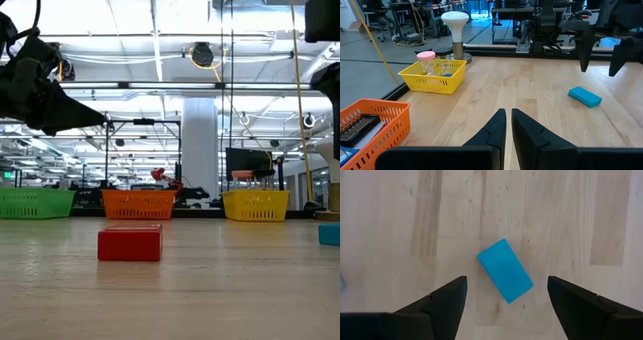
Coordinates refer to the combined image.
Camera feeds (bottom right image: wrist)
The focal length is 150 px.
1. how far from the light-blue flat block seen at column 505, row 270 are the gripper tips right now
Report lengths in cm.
5.3 cm
